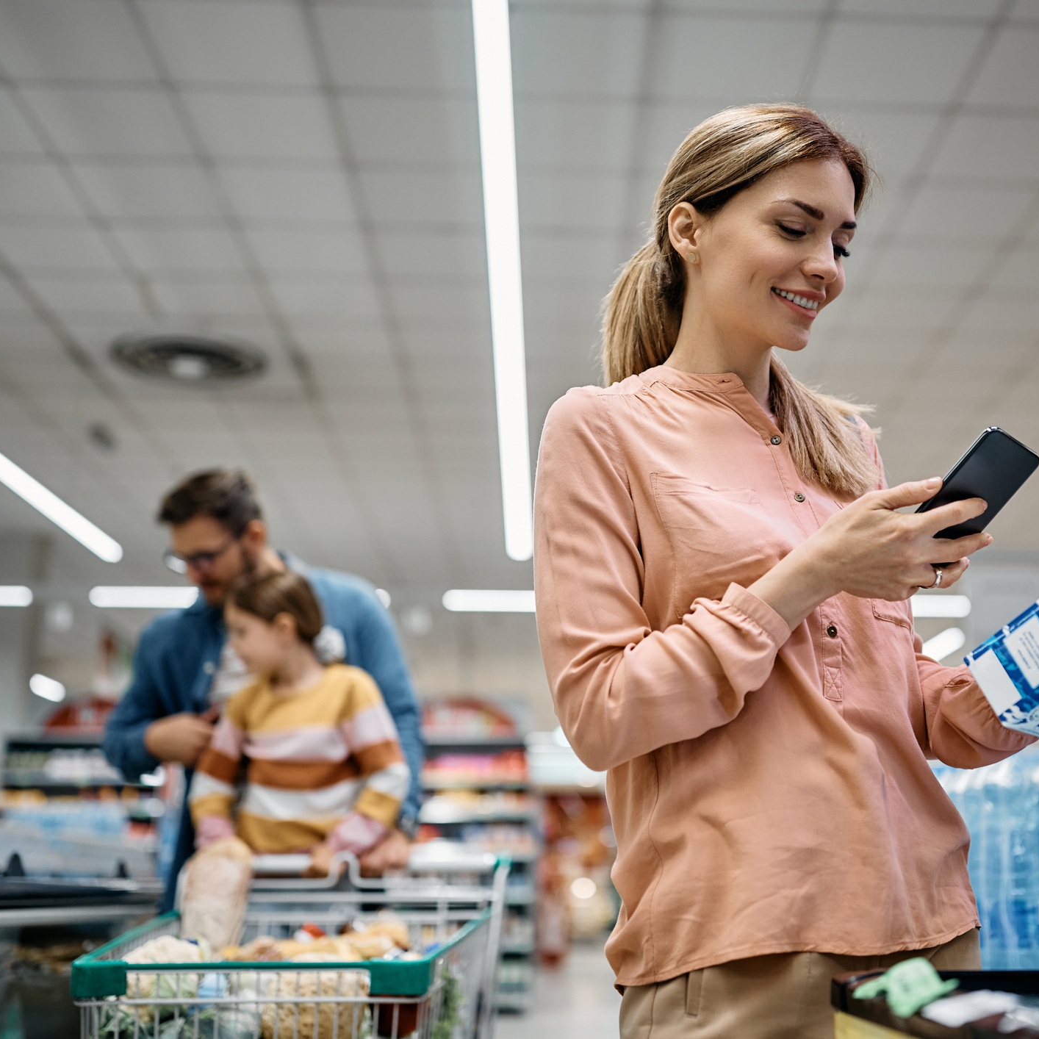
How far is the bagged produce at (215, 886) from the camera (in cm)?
207.4
